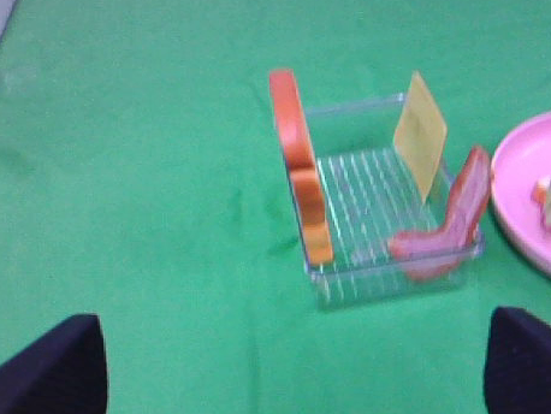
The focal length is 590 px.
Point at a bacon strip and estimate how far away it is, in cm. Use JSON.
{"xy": [468, 197], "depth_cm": 45.5}
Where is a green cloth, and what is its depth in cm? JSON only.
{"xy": [118, 189], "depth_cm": 58.0}
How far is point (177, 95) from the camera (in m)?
0.692
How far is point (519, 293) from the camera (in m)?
0.468
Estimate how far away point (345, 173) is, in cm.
57.9
